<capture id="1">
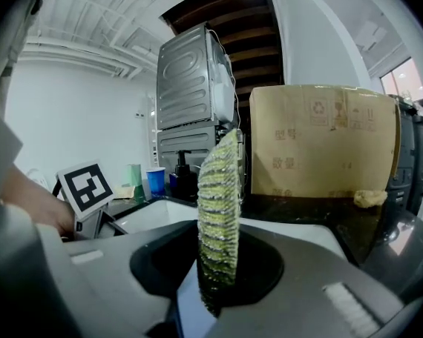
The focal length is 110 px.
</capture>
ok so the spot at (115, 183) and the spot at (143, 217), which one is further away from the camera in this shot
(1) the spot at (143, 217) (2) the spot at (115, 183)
(2) the spot at (115, 183)
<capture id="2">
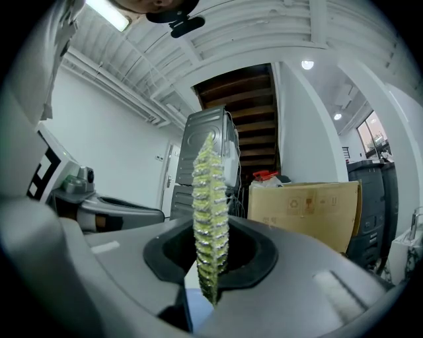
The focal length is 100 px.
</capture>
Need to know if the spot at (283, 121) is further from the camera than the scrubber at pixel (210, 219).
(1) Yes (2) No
(1) Yes
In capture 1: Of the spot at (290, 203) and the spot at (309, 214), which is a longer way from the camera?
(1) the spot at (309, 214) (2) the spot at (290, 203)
(2) the spot at (290, 203)
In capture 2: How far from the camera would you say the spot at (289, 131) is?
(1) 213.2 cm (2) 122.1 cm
(2) 122.1 cm
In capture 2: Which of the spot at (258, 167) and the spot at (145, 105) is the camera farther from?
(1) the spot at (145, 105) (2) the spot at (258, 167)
(2) the spot at (258, 167)
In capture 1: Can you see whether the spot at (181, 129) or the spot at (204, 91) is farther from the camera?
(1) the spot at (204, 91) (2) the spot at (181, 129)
(2) the spot at (181, 129)
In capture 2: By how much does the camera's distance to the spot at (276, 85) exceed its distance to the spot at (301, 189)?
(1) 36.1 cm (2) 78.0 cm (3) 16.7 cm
(2) 78.0 cm
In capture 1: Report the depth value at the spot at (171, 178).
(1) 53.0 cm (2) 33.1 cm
(2) 33.1 cm
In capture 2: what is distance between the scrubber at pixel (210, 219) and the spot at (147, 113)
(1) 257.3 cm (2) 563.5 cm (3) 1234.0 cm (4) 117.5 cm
(1) 257.3 cm
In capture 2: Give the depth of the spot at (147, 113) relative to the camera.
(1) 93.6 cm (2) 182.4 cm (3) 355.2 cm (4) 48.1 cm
(2) 182.4 cm
